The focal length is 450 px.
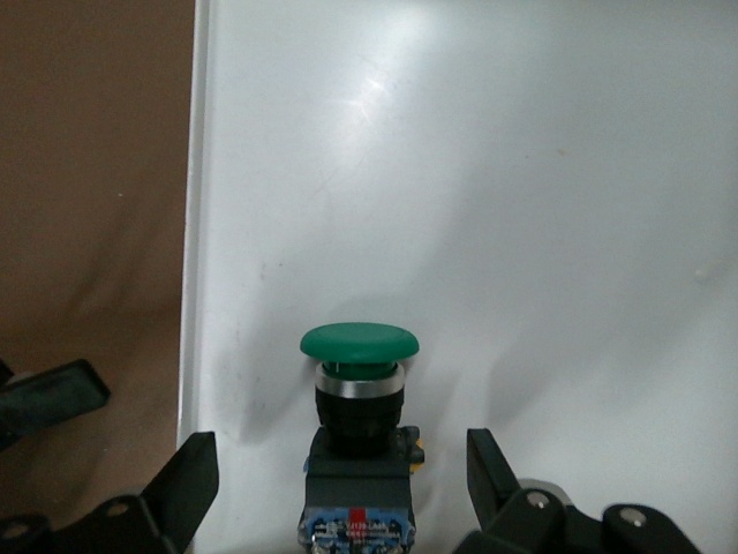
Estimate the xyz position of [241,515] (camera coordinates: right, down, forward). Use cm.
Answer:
(-6.8, 12.4, 23.1)

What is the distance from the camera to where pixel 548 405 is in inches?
8.98

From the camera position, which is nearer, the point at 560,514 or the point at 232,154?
the point at 560,514

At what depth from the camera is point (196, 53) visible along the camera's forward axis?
0.22 meters

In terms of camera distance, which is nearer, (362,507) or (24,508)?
(362,507)

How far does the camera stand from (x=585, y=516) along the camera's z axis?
0.11 metres

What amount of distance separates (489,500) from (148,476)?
7.70 inches

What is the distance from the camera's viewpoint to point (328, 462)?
6.75 inches

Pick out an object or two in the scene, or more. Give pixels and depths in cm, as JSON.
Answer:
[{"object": "button", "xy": [358, 434], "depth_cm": 17.7}]

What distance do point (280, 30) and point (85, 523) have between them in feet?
0.72

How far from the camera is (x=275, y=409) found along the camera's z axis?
0.23 meters

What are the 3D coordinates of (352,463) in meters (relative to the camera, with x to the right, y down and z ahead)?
(-0.007, 0.071, 0.172)

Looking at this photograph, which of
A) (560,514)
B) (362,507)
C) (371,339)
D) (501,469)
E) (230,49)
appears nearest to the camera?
(560,514)

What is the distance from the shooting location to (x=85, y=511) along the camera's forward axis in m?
0.24

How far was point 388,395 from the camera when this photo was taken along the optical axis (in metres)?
0.18

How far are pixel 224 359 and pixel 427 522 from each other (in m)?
0.14

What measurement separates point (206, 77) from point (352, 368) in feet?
0.54

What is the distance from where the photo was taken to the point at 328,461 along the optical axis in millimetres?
172
